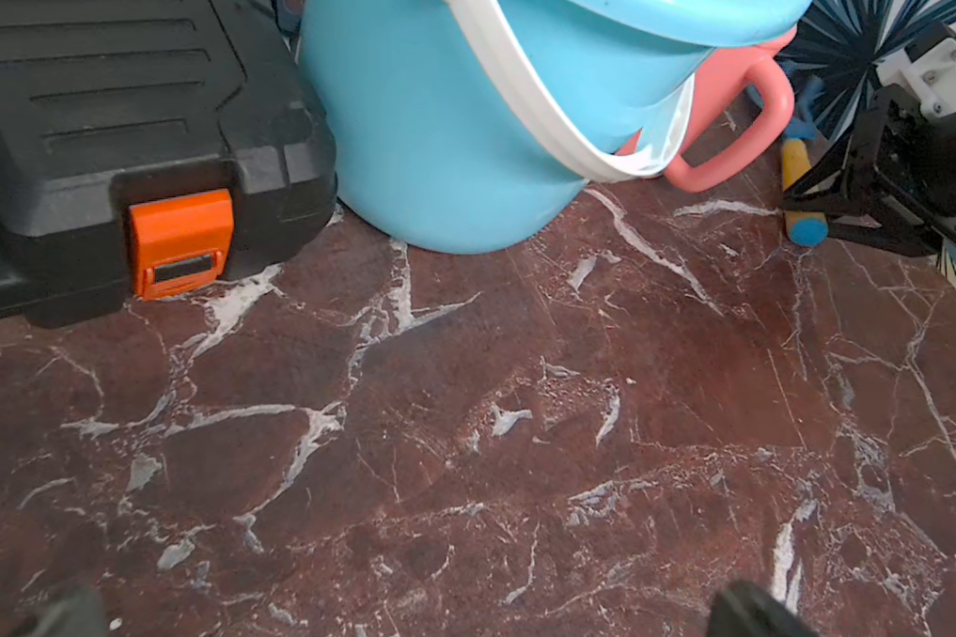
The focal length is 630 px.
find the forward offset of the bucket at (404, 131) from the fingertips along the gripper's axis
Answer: 20.7 cm
